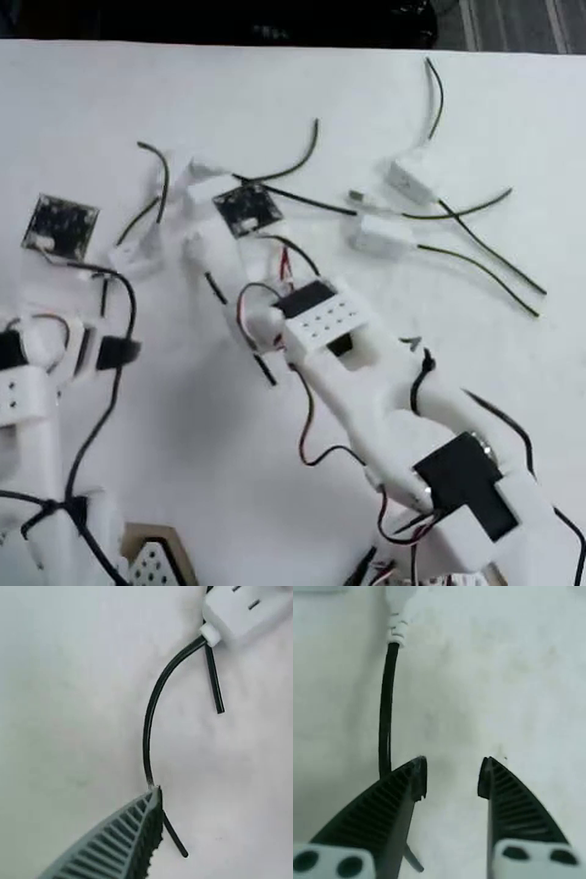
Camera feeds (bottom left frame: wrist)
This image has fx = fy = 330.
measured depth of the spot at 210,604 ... 16.1 centimetres
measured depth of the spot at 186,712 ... 18.2 centimetres
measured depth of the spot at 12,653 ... 21.8 centimetres
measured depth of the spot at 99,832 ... 9.7 centimetres
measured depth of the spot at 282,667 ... 16.7 centimetres
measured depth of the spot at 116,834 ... 9.8 centimetres
